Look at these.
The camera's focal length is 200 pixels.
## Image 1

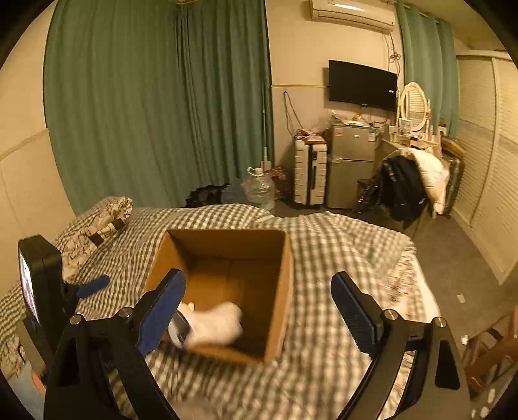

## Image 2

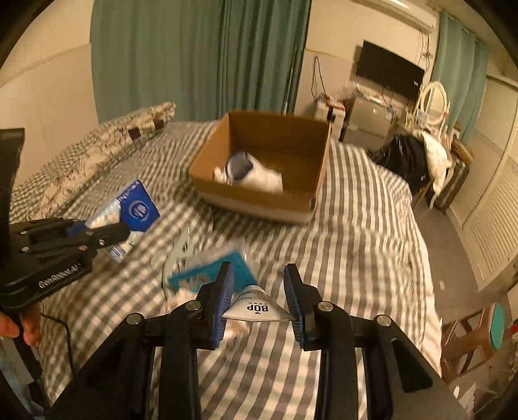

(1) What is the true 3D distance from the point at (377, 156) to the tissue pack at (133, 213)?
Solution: 131 cm
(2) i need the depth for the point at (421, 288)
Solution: 29 cm
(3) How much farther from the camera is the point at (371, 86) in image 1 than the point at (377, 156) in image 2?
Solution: 29 cm
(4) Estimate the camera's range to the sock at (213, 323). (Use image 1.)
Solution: 23 cm
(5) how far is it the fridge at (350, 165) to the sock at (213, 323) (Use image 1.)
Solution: 166 cm
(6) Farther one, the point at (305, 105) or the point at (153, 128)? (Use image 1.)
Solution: the point at (305, 105)
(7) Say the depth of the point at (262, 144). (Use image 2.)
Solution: 43 cm
